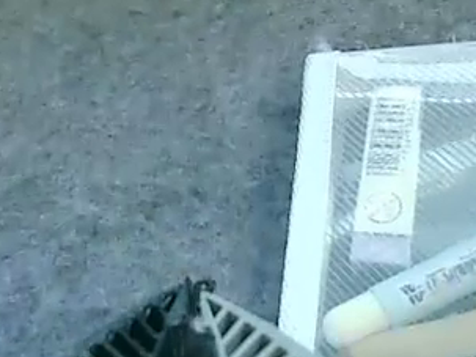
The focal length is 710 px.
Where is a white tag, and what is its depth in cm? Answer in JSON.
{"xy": [388, 187], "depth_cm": 20.6}
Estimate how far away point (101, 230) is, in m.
0.233
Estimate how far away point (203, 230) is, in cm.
22.3
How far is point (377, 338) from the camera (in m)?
0.168
